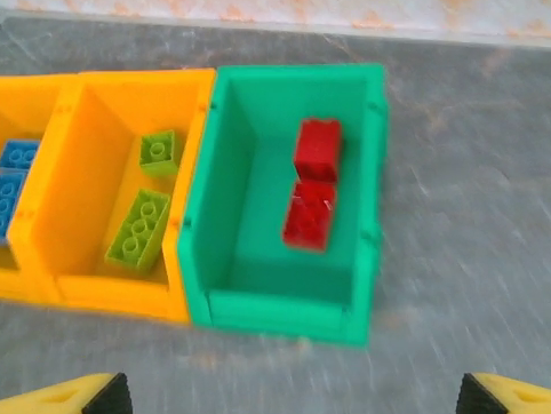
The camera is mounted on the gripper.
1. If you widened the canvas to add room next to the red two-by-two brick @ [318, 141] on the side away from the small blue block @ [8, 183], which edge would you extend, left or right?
right
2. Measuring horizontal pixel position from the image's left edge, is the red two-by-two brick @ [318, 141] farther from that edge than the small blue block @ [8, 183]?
yes
